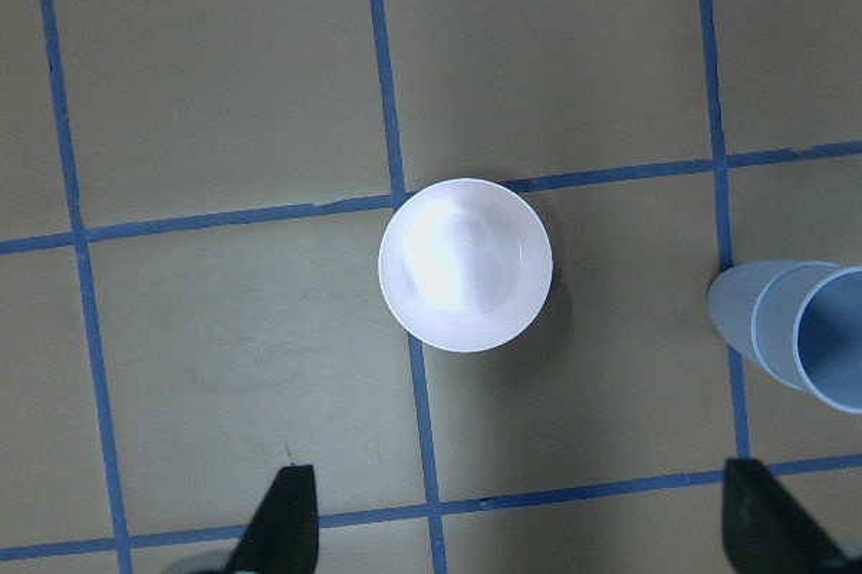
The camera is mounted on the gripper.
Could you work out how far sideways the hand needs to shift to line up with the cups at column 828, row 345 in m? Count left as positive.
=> -0.225
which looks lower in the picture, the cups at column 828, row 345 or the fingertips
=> the fingertips
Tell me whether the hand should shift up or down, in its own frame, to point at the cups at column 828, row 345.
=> down
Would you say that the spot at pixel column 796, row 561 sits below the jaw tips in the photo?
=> yes
